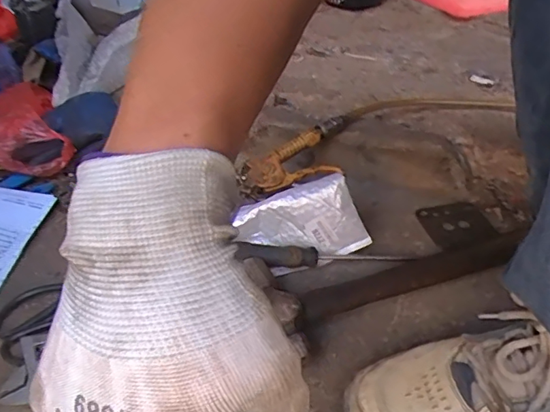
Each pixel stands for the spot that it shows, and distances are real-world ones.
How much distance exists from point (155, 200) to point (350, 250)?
17.24 inches

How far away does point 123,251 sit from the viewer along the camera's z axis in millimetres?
169

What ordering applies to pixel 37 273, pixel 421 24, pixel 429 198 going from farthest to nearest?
pixel 421 24 > pixel 429 198 > pixel 37 273

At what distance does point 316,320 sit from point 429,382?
134 millimetres

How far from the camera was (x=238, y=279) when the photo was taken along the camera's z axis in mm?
179

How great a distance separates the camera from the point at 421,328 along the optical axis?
0.519 metres

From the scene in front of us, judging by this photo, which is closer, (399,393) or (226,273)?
(226,273)

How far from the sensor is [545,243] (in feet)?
0.849

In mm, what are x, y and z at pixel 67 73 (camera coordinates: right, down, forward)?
(-327, -209, 783)

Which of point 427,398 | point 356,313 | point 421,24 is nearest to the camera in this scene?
point 427,398

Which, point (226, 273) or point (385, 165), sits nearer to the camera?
point (226, 273)

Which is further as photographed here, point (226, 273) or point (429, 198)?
point (429, 198)

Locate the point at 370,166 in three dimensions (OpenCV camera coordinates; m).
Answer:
(0.133, -0.055, 0.707)

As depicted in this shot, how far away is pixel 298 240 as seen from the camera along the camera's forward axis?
23.52 inches

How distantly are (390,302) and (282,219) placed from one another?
151mm

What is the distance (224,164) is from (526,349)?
0.310m

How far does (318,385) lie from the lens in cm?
47.2

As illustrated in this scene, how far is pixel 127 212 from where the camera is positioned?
0.173 metres

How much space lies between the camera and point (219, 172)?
0.617ft

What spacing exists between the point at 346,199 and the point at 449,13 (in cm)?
68.3

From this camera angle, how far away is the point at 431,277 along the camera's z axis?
544mm

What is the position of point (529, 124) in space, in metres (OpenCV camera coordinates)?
(0.130, -0.042, 0.261)

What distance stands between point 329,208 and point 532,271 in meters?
0.301
